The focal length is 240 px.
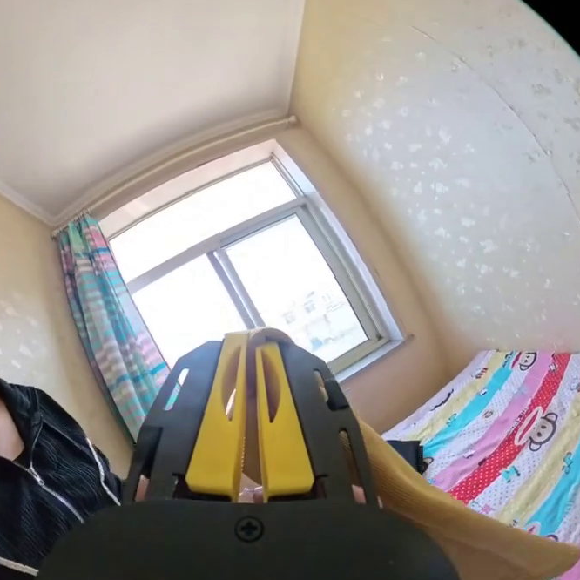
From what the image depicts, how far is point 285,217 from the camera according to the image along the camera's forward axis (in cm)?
196.4

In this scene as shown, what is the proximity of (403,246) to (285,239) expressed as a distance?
885 mm

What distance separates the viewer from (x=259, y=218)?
1894 millimetres

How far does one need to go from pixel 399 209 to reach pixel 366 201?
32.3cm

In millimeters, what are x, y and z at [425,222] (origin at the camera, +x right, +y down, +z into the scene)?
(847, -442, 1413)

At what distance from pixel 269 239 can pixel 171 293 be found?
86.1cm

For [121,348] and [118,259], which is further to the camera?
[118,259]

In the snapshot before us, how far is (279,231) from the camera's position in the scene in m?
1.946

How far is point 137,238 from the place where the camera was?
69.80 inches

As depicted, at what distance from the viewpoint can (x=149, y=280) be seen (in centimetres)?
165.3

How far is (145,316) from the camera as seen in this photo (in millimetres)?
1591

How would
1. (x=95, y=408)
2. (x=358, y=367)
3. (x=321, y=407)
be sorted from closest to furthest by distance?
(x=321, y=407)
(x=95, y=408)
(x=358, y=367)

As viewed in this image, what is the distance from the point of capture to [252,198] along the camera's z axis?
6.568 feet

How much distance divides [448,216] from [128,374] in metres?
2.056

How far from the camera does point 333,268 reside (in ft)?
6.261

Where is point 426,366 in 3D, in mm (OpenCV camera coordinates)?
(1023, 505, 1604)

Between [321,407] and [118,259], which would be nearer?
[321,407]

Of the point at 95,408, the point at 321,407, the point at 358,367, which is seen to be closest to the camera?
the point at 321,407

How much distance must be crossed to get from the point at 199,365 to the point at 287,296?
68.21 inches

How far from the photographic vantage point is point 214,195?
1.963 meters

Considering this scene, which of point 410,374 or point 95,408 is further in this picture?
point 410,374

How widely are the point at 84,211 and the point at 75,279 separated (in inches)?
22.31

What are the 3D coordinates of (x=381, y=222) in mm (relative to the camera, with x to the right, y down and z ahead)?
(690, -515, 1773)
